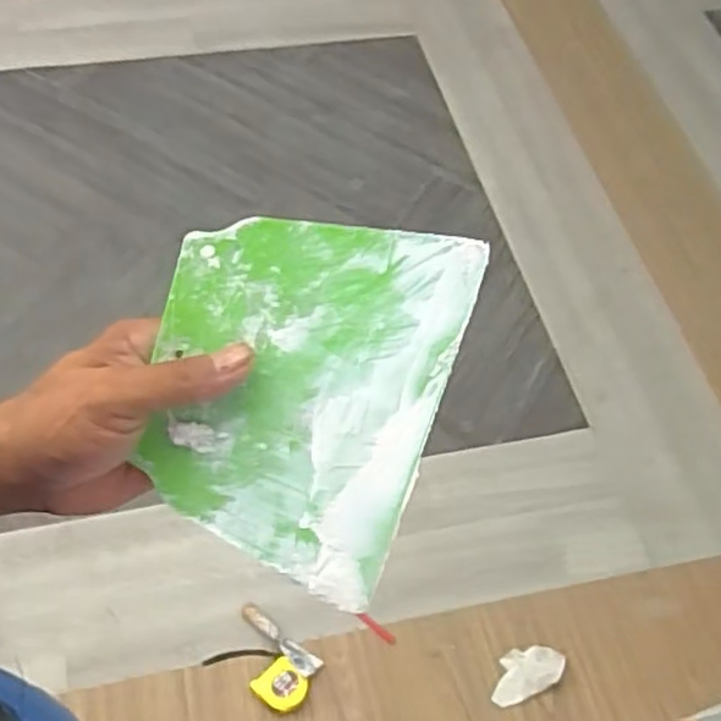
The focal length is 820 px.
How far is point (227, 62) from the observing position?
207.1 cm

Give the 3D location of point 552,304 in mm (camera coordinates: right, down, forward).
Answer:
(414, -119, 1818)

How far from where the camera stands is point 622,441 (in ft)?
5.43

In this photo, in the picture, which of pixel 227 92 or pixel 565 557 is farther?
pixel 227 92

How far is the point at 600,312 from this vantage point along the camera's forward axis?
1837 mm

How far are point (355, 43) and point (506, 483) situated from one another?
1252mm

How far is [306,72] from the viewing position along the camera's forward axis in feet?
6.94

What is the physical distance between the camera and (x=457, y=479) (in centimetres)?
157.4

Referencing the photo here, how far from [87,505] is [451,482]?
123.1cm

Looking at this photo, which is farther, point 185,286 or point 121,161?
point 121,161

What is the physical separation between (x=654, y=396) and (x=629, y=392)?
0.159 feet

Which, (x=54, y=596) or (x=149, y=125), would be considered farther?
(x=149, y=125)

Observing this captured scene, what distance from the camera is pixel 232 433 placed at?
0.37 m

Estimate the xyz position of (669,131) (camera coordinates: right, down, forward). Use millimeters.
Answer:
(800, -596, 2226)

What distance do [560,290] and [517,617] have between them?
0.74 metres

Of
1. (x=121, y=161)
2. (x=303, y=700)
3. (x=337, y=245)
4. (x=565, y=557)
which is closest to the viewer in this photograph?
(x=337, y=245)

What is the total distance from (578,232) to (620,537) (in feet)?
2.44

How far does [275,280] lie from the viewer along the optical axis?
36.7 centimetres

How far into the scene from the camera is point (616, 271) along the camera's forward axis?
1.92 meters

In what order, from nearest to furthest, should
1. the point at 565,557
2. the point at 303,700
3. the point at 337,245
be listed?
the point at 337,245
the point at 303,700
the point at 565,557

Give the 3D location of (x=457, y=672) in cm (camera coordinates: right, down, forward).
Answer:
(16.0, 52.1, 136.3)

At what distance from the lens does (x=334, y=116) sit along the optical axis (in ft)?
6.68

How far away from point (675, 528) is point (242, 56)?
1507mm
